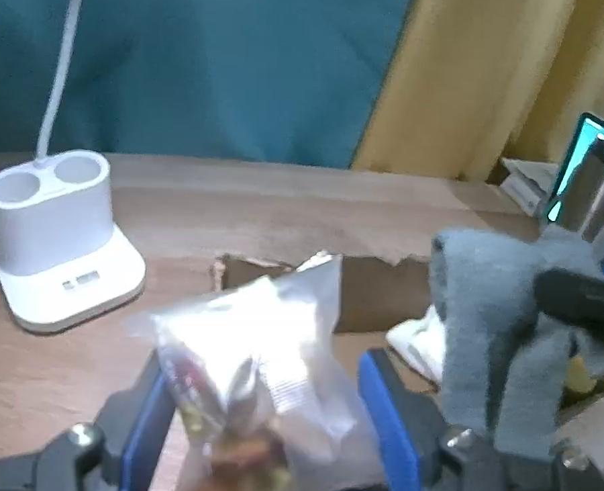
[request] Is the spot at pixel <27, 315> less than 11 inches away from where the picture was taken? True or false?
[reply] true
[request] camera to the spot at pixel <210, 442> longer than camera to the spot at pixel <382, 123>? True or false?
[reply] false
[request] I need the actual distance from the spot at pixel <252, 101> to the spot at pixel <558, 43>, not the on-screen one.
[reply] Taking depth into account, the spot at pixel <252, 101> and the spot at pixel <558, 43> are 18 inches apart.
